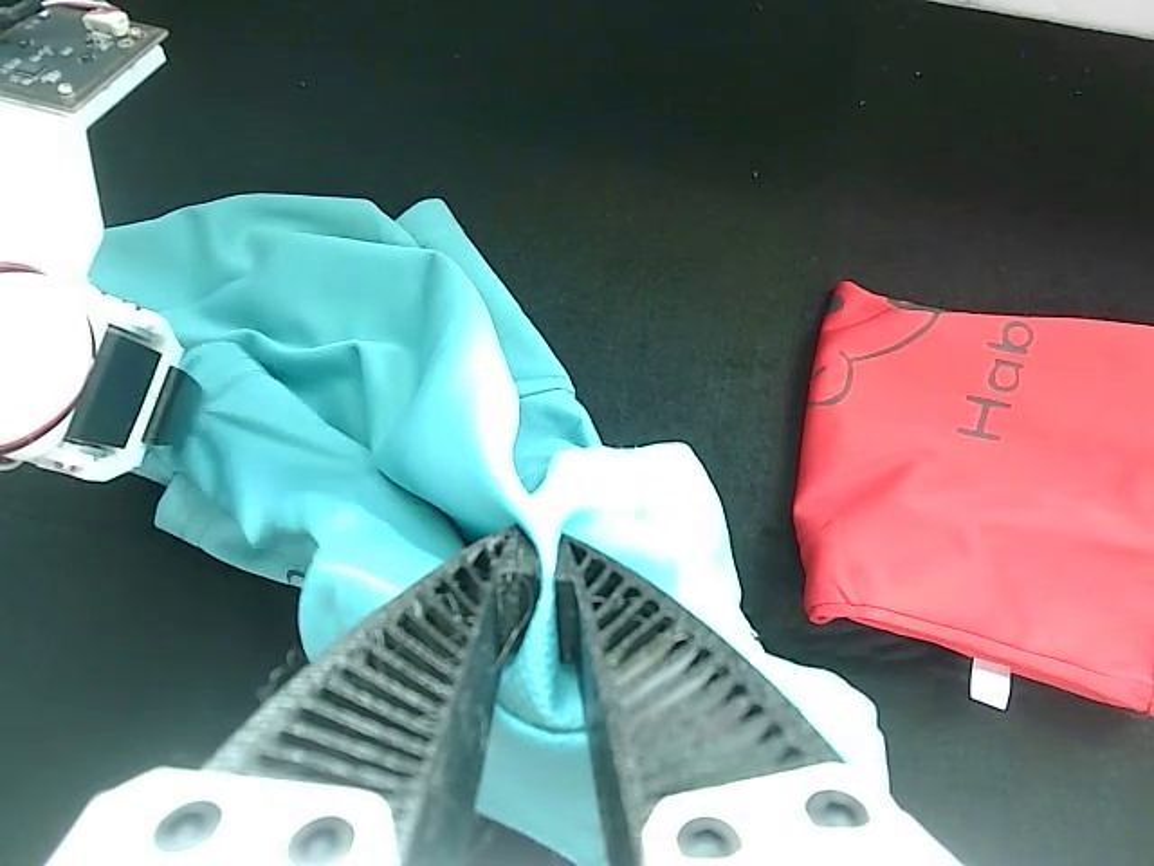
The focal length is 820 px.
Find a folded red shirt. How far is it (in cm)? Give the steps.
Position in the image: (983, 497)
Edge pixels: (970, 683), (983, 315)
Size in the image = √((983 - 970)² + (683 - 315)²) = 368 px
Real size ≈ 14.2 cm
Depth = focal length × real size / size in the image = 820 × 14.2 / 368 = 31.6 cm
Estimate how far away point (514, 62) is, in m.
0.371
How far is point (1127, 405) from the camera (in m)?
0.307
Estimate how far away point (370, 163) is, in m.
0.359
